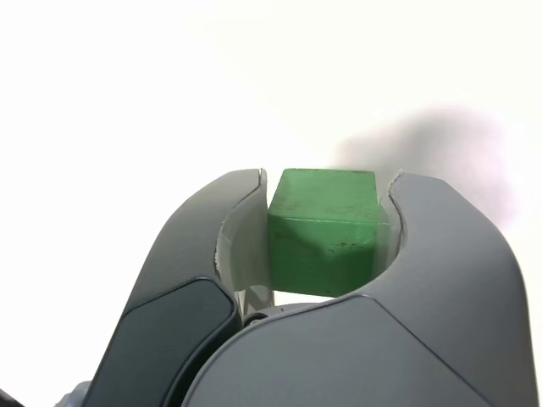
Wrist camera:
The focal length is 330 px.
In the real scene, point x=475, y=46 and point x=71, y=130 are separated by 0.271m, point to point.
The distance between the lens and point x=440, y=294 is 0.061m.
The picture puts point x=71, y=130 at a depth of 0.247m.
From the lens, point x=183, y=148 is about 0.238m away.
